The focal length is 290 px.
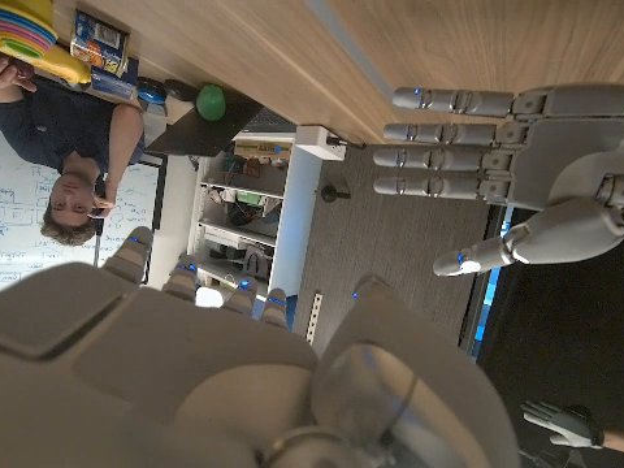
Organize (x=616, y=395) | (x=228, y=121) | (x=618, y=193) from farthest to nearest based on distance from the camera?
(x=616, y=395)
(x=228, y=121)
(x=618, y=193)

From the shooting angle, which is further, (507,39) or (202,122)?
(202,122)

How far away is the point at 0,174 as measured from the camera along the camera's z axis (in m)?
1.57

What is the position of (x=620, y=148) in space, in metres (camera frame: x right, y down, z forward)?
(0.215, -0.055, 0.220)

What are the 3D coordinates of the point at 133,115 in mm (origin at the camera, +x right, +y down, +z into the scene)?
(-708, -433, 1111)

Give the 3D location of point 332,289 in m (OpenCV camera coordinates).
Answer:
(0.088, 0.236, 1.323)

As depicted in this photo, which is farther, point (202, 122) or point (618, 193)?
point (202, 122)

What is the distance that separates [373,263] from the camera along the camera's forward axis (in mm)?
1257

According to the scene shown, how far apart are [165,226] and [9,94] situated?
1363 mm

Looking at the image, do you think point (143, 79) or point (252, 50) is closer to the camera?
point (252, 50)

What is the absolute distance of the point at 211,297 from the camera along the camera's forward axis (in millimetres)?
1969

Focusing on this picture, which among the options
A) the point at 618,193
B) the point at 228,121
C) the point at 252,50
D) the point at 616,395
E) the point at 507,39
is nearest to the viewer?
the point at 618,193

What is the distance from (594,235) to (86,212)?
5.277 ft

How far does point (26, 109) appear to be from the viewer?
3.711 feet

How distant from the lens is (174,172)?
7.485ft

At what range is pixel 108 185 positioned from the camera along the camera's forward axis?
1138mm

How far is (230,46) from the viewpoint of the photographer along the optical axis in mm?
413

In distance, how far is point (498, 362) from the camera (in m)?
1.20

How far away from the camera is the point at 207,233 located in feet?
7.64

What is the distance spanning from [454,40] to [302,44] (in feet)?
0.58

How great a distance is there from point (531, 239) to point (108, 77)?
0.80m

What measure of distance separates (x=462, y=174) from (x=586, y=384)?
127.9 cm

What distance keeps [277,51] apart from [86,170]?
131.3 centimetres
